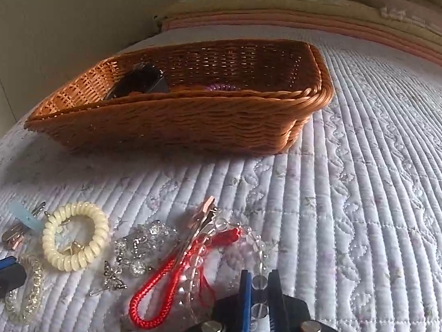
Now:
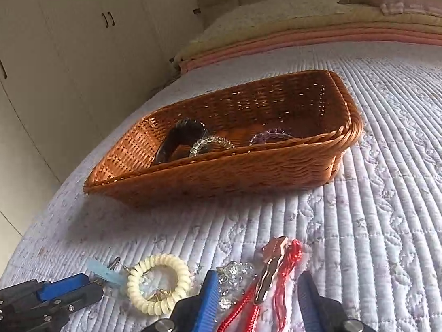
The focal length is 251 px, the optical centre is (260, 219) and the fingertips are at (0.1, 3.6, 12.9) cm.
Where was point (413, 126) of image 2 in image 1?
[386, 119]
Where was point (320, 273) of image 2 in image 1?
[253, 249]
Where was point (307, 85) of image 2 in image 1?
[281, 52]
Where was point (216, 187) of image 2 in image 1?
[158, 137]
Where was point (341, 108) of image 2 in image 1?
[313, 74]
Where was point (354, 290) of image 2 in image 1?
[290, 276]
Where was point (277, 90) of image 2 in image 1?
[249, 53]
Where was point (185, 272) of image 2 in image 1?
[103, 226]
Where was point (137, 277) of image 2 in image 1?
[54, 225]
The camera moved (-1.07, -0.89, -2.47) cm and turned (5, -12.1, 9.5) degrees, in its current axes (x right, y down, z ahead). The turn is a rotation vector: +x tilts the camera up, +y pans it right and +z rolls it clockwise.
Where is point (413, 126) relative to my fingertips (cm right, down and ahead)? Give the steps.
Same point in image 1: (386, 119)
Lens distortion: too large to triangulate
Depth by eye ≈ 25.0 cm
Right of the camera ≈ 18.9 cm
Down from the camera ≈ -11.4 cm
From the fingertips = (right, down, depth) - fingertips = (18.9, -11.4, 25.0) - (0.1, 3.6, 12.9) = (18.8, -15.0, 12.1) cm
Is that point where the fingertips would close? no
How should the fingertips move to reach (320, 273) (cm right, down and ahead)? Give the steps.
Same point in image 1: (253, 249)
Lens distortion: small
Without the rotation = (253, 249) rotated by (-5, 12.1, -9.5) degrees = (314, 269)
Disparity in x = 314 - 320 = -6 px, too small to triangulate
Depth by eye ≈ 16.2 cm
Right of the camera ≈ 4.1 cm
Down from the camera ≈ 3.6 cm
From the fingertips = (right, down, depth) - fingertips = (4.1, 3.6, 16.2) - (0.1, 3.6, 12.9) = (4.0, 0.0, 3.3) cm
Is that point where the fingertips would close? no
